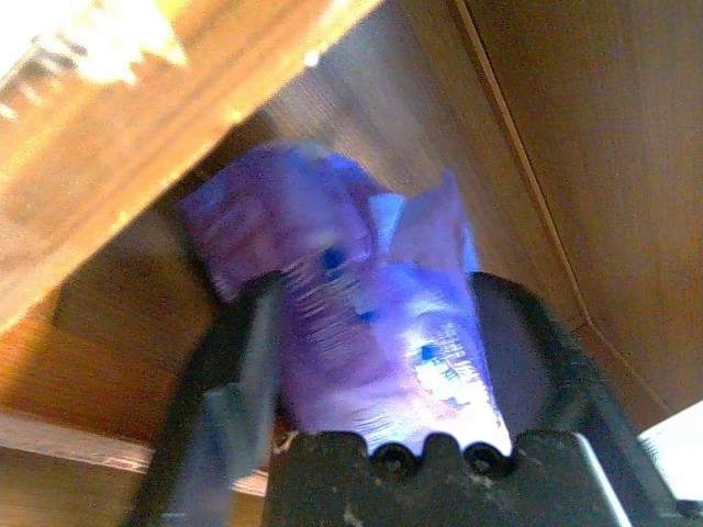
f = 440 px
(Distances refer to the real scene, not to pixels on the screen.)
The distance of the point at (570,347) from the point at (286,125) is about 6.0 in.
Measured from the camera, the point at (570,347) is 3.2 in away.
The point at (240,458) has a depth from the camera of 3.2 in.
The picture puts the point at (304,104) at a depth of 7.6 in.
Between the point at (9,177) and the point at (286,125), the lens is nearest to the point at (9,177).
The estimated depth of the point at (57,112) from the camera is 2.5 in.
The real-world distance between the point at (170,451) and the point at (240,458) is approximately 0.7 in.
